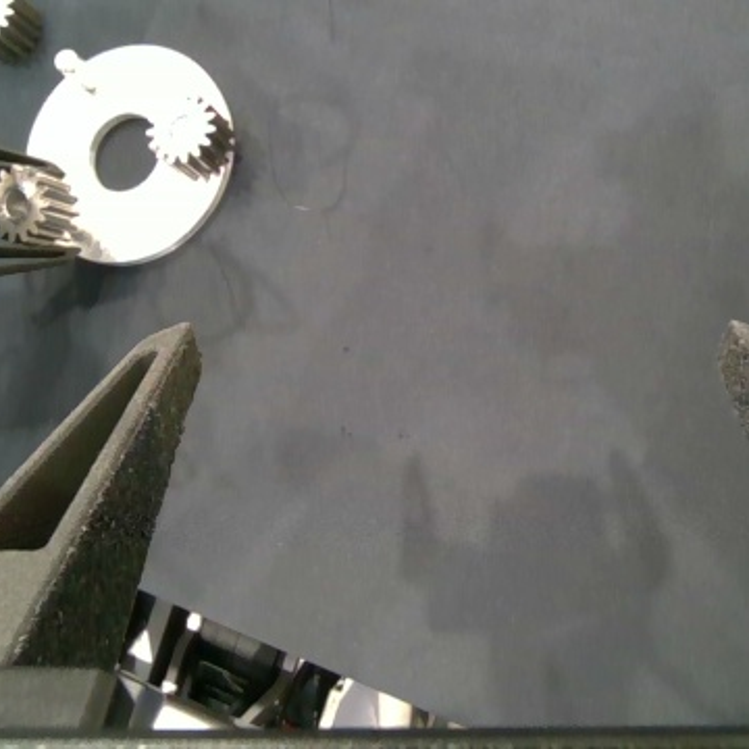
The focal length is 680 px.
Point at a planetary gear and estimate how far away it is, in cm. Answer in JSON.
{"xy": [34, 211], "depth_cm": 37.9}
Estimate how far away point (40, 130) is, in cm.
41.9
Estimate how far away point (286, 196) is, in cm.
39.5
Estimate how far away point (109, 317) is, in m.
0.409
